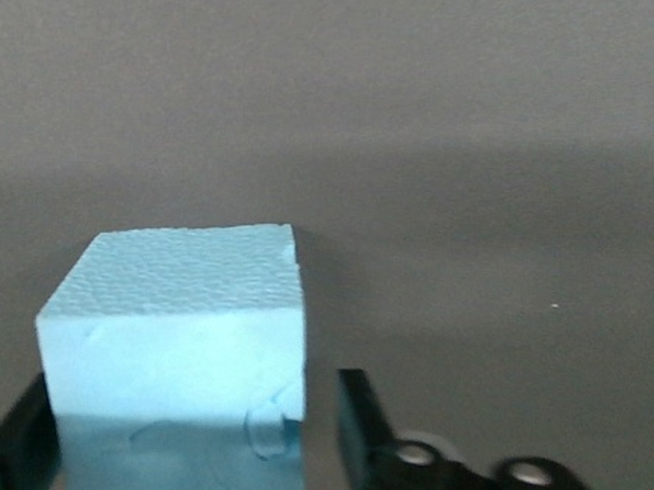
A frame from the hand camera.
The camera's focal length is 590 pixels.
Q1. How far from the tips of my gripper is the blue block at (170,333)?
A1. 5.0 cm

